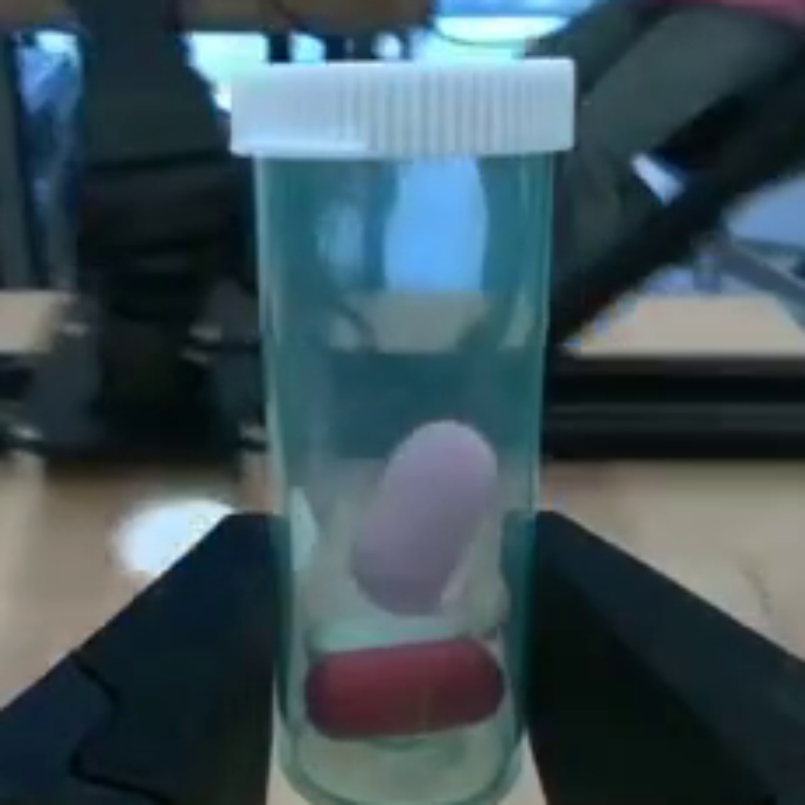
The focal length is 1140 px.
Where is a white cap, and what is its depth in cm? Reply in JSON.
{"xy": [316, 110], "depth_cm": 8.0}
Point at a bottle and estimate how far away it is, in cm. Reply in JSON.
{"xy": [400, 362], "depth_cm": 8.5}
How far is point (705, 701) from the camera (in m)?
0.068
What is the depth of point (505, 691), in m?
0.096
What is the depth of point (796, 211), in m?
2.862
